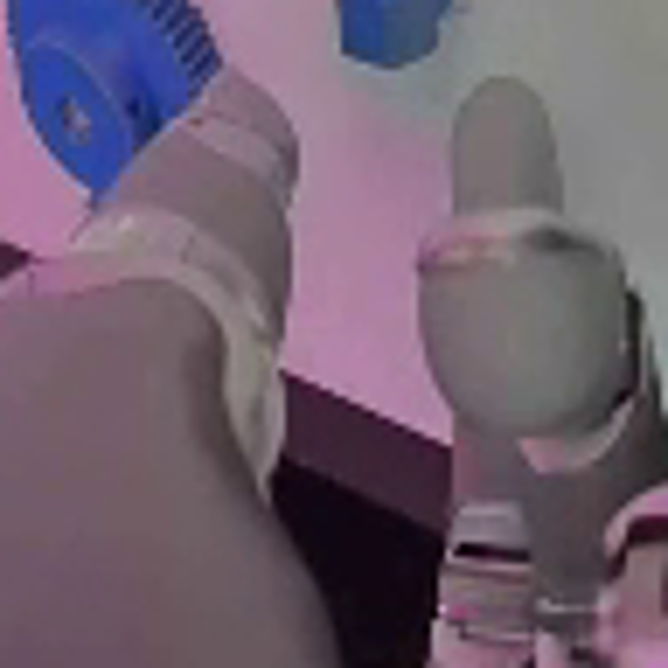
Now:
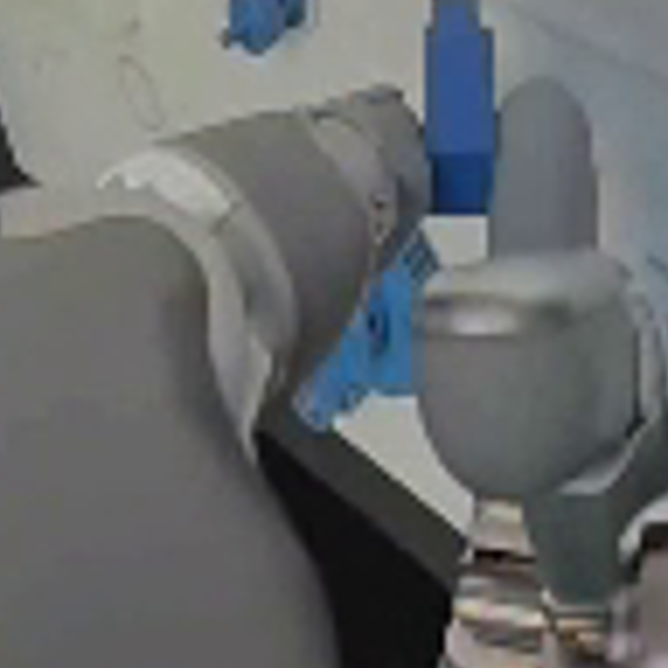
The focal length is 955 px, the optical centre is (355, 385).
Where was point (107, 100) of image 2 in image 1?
out of view
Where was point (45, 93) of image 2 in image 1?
out of view
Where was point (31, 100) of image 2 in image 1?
out of view
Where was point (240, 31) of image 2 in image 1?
out of view
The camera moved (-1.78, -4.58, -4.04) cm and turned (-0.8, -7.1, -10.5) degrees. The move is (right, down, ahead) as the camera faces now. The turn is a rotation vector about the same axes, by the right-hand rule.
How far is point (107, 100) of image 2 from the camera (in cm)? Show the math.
In image 1: out of view, so can't triangulate
Depth ≈ 33.6 cm
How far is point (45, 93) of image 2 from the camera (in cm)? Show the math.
In image 1: out of view, so can't triangulate
Depth ≈ 37.8 cm
